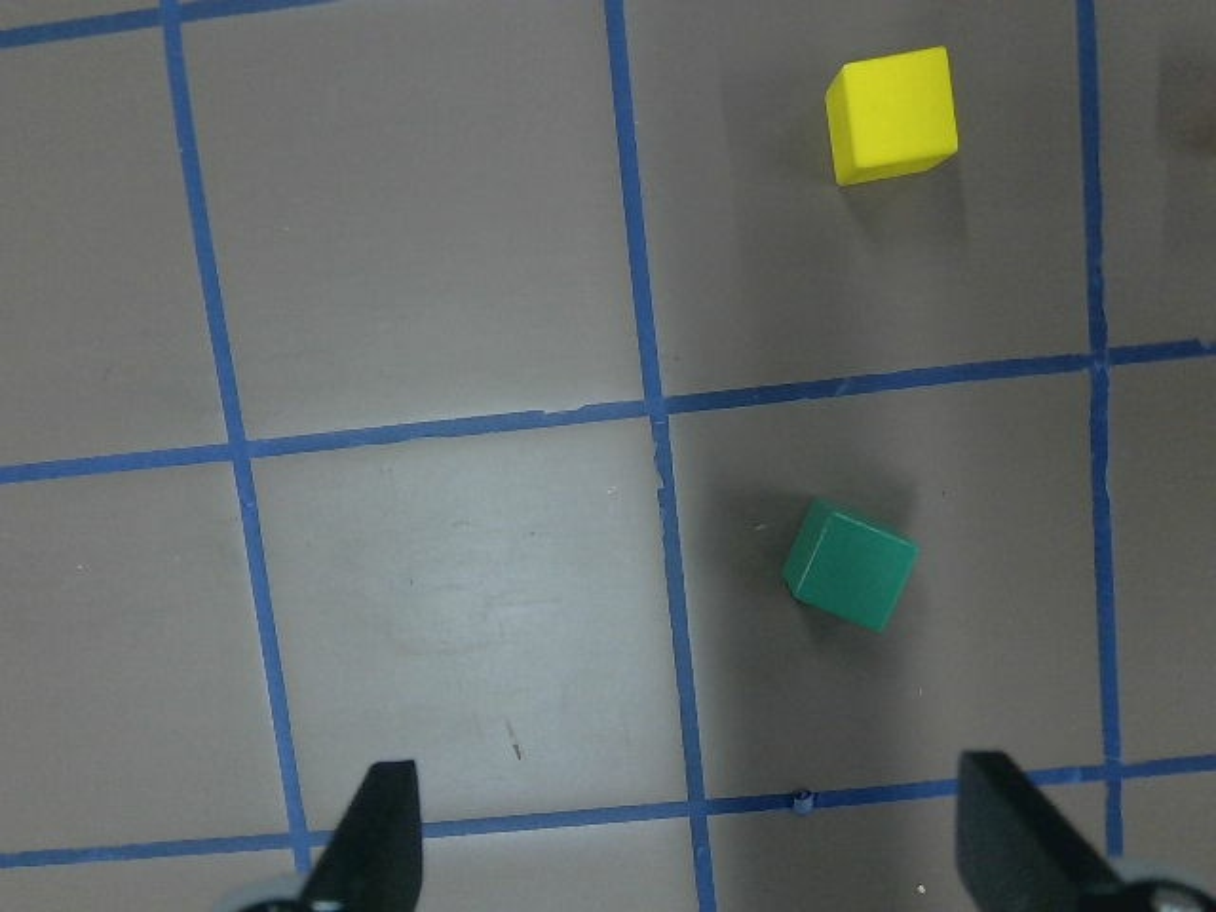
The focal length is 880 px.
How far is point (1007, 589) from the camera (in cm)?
49.8
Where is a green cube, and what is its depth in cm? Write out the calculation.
Position in the image: (848, 567)
Opposite edges: (827, 613), (868, 520)
Size in pixels = sqrt((868 - 827)**2 + (613 - 520)**2) = 102 px
Actual size ~ 5.1 cm
Distance = focal length * actual size / size in pixels = 880 * 5.1 / 102 = 44.0 cm
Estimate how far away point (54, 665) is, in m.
0.53
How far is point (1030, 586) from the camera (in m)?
0.50
